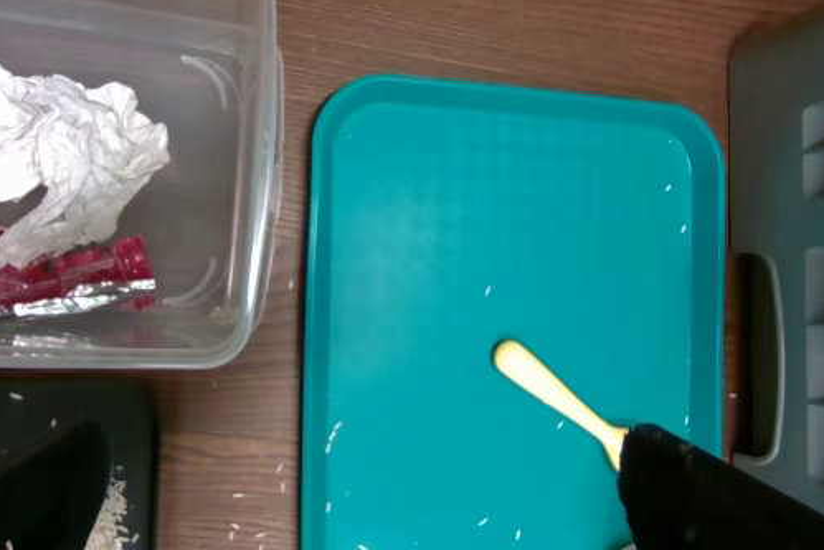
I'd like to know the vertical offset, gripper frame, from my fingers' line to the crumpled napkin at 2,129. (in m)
Up 0.010 metres
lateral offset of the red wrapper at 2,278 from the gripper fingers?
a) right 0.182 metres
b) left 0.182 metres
b)
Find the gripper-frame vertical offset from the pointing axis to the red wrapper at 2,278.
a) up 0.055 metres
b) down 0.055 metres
b)
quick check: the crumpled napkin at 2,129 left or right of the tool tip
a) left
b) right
a)
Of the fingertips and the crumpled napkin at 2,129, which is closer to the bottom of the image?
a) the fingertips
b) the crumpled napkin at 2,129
a)
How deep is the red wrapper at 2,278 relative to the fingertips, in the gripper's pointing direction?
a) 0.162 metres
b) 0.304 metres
a)
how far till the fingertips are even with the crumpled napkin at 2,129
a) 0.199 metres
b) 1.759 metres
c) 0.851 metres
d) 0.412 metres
a)
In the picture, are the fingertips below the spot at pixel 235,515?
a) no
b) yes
a)
